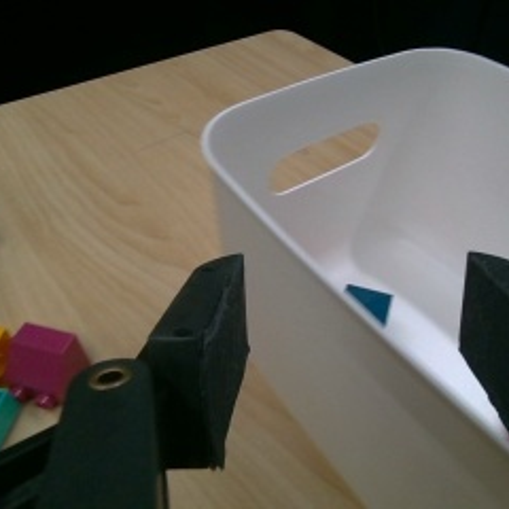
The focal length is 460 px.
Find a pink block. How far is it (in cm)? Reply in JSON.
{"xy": [47, 357], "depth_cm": 24.3}
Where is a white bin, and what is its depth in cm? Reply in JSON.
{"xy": [503, 172], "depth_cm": 27.8}
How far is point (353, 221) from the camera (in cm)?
32.2
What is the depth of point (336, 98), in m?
0.24
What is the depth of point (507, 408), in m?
0.08
